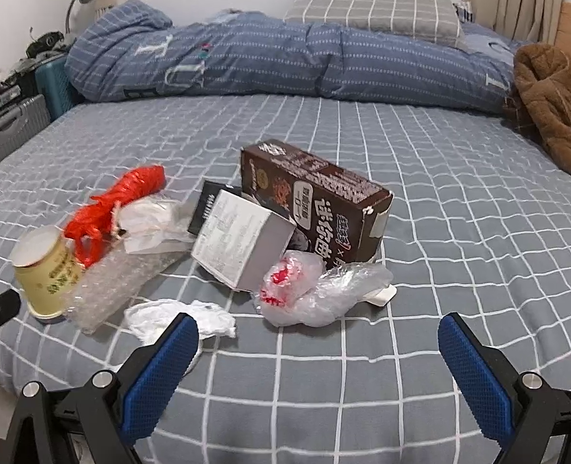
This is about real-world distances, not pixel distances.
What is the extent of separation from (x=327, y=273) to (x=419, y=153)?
15.21 inches

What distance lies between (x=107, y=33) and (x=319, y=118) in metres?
0.93

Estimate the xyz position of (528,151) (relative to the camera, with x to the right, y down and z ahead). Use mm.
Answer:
(619, -215, 559)

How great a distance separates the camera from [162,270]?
27.6cm

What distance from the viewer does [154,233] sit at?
277 mm

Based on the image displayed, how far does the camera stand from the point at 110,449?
0.04 meters

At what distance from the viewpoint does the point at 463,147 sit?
534 millimetres

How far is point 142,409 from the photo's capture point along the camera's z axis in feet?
0.22

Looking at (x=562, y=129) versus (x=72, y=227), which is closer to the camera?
(x=72, y=227)

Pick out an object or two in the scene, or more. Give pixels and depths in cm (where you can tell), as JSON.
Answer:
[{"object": "brown carton", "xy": [319, 205], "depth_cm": 23.6}, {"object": "red plastic bag", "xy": [98, 215], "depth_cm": 30.1}, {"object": "white box", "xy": [244, 239], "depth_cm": 24.5}, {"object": "upturned yellow paper cup", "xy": [48, 278]}, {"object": "grey checked bed", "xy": [507, 259], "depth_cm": 28.1}]

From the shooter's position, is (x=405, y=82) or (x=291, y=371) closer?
(x=291, y=371)

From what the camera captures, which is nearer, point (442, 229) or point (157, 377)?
point (157, 377)

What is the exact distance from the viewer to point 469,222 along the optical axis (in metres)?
0.34

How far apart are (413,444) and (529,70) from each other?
964mm

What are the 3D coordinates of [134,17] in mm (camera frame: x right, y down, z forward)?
(-638, -850, 854)

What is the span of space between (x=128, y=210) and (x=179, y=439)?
227 mm

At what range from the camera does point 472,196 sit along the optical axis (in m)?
0.38

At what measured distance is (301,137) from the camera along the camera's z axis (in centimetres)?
55.2
